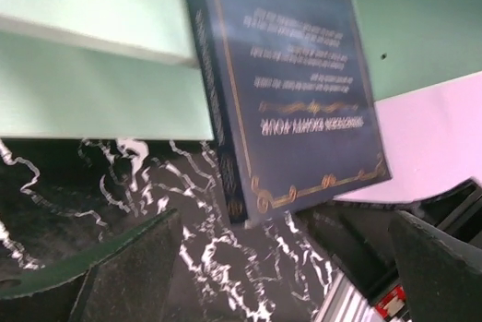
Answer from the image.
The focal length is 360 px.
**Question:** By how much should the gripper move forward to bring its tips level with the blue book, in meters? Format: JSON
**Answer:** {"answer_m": 0.098}

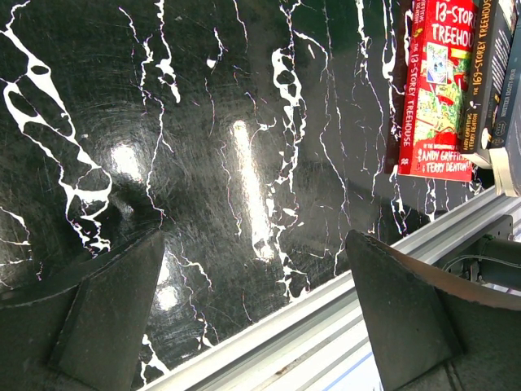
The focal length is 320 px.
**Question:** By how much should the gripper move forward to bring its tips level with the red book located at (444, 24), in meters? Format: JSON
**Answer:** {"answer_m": 0.265}

